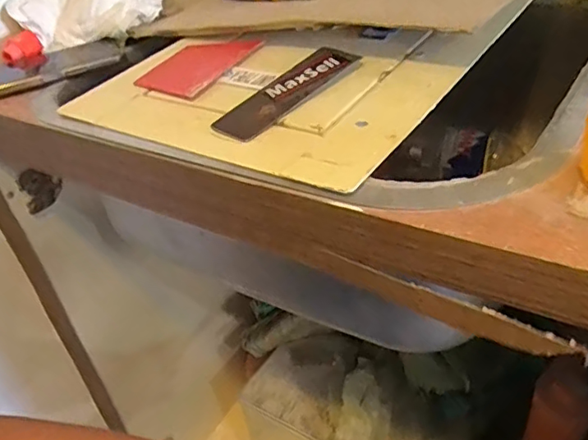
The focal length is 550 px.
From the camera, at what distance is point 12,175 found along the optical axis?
609mm

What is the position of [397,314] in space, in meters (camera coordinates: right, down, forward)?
(0.075, 0.069, 0.400)

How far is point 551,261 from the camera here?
10.25 inches

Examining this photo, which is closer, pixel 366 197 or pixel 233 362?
pixel 366 197

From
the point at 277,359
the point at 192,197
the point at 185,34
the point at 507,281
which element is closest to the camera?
the point at 507,281

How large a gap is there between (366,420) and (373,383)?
0.05 meters

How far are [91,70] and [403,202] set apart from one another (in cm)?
38.6

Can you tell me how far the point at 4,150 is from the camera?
56.6 centimetres

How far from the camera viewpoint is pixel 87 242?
727mm

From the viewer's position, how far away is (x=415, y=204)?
0.31 m

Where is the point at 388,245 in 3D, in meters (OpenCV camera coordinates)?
(0.054, 0.014, 0.314)

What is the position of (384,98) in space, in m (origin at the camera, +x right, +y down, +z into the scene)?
(0.066, -0.088, 0.401)

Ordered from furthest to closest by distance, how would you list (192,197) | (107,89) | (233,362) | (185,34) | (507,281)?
1. (233,362)
2. (185,34)
3. (107,89)
4. (192,197)
5. (507,281)

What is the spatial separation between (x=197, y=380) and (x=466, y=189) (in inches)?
29.99

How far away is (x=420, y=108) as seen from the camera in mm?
380

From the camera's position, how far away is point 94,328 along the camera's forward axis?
2.450 feet

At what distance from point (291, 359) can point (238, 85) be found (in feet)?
1.81

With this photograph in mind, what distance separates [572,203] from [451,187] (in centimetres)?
6.3

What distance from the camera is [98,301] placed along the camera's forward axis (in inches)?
29.64

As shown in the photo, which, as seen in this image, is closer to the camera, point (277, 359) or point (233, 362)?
point (277, 359)

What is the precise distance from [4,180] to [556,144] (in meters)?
0.55

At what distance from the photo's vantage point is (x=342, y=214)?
1.064ft

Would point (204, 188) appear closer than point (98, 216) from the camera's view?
Yes
